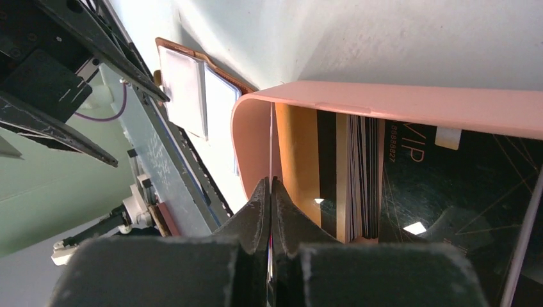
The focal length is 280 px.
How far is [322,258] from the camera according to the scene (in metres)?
0.031

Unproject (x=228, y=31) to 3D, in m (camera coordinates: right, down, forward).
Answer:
(-0.036, -0.097, 0.218)

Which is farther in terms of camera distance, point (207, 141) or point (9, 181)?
point (9, 181)

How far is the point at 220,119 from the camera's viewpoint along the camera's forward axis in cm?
26.6

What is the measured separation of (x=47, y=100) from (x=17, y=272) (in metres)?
2.147

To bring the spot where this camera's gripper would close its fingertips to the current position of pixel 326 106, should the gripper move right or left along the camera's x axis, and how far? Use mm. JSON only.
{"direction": "right", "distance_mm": 22}

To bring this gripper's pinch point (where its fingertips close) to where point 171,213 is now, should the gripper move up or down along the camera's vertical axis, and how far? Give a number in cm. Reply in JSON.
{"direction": "down", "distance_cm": 15.0}

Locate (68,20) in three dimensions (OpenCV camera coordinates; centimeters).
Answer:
(-13.5, -8.7, 17.9)

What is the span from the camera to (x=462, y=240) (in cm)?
11.2

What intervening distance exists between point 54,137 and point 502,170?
23.9 centimetres

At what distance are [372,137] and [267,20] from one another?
0.106 meters

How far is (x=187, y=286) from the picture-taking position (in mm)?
29

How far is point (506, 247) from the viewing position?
10.0cm

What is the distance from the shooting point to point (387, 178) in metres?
0.131

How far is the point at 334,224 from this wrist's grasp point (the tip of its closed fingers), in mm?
45

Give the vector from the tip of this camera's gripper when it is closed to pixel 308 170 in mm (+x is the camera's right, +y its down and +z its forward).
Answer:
(22, -7, 11)

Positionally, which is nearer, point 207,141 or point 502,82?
point 502,82

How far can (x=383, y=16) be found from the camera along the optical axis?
118 mm

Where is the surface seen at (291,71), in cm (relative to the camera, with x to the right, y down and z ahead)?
(1.1, -5.3, 17.7)

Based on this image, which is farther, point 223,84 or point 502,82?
point 223,84

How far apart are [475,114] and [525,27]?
0.130 ft

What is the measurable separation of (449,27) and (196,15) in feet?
0.713

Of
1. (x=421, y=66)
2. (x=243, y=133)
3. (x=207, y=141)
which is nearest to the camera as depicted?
(x=421, y=66)

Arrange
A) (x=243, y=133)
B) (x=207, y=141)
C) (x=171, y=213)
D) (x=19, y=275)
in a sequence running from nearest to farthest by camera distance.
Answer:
(x=243, y=133)
(x=207, y=141)
(x=171, y=213)
(x=19, y=275)

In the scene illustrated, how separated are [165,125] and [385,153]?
1.426ft

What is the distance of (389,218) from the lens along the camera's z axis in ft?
0.452

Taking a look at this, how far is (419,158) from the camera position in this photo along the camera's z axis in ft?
0.378
